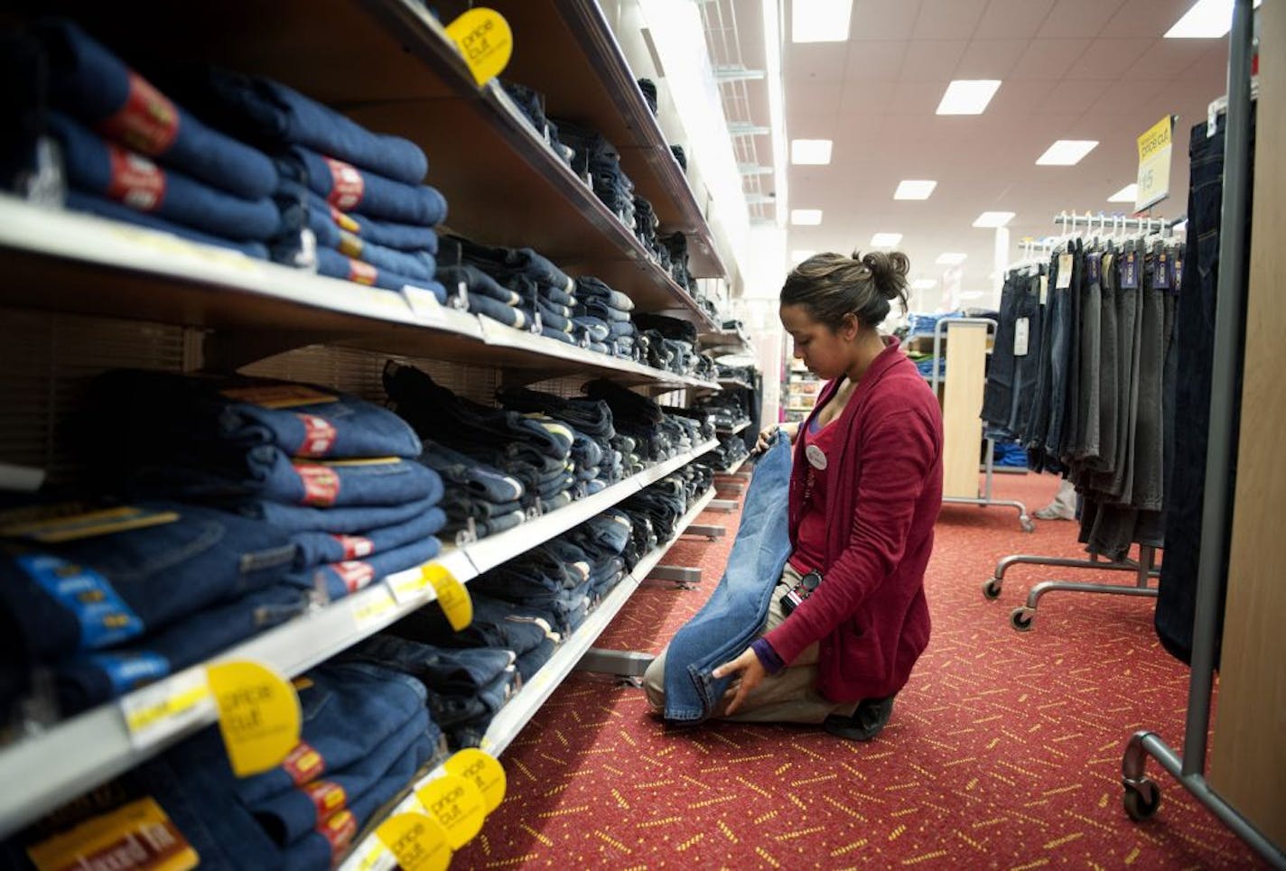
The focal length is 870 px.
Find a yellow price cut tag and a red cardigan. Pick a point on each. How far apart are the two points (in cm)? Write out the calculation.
Yellow price cut tag: pixel (255, 715), depth ≈ 80.1 cm
Red cardigan: pixel (872, 534), depth ≈ 170.1 cm
Difference in the image plane ≈ 80.4 cm
Depth difference = 170.1 − 80.1 = 90.0 cm
Total distance = √(difference in the image plane² + depth difference²) = √(80.4² + 90.0²) = 120.7 cm
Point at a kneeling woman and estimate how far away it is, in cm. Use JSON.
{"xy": [845, 515], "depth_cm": 182.5}
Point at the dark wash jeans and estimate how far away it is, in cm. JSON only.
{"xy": [1195, 393], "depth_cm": 149.9}
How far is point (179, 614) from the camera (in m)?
0.80
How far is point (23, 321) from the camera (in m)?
1.11
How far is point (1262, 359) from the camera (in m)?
1.31
